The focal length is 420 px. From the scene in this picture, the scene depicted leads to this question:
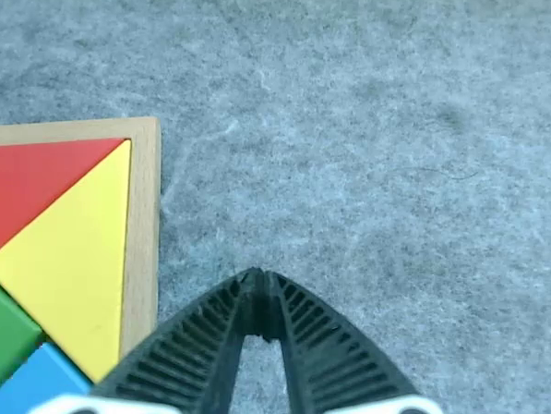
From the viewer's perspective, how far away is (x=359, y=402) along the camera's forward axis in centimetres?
8.0

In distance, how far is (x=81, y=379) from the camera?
5.40 inches

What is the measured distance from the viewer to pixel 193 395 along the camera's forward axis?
82mm

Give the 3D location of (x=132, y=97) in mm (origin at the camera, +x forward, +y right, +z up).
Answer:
(185, -63, 48)

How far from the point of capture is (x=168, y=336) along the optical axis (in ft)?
0.31

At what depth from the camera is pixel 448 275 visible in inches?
6.12

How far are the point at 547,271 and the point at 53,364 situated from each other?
17.8 centimetres

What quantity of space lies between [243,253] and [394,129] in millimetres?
84

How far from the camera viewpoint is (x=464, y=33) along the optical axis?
0.20 meters

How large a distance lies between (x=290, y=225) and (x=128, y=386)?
0.300 ft

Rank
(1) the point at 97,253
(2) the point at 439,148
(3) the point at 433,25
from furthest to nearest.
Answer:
(3) the point at 433,25 > (2) the point at 439,148 > (1) the point at 97,253

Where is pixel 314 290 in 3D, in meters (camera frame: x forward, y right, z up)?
(0.153, 0.014, -0.031)

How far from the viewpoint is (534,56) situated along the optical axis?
0.20 m

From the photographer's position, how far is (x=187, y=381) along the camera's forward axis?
8.5 centimetres

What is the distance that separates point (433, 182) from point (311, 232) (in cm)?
5.5

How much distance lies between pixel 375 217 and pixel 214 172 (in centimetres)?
6.7

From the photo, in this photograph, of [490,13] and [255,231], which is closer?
[255,231]

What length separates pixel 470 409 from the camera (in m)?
0.14

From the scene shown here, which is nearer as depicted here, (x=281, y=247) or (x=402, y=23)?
(x=281, y=247)

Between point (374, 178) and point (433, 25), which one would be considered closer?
point (374, 178)

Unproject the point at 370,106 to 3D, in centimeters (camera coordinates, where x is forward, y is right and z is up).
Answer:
(18.3, 4.2, 4.5)

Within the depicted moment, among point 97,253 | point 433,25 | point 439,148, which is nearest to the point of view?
point 97,253

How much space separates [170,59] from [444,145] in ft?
0.42
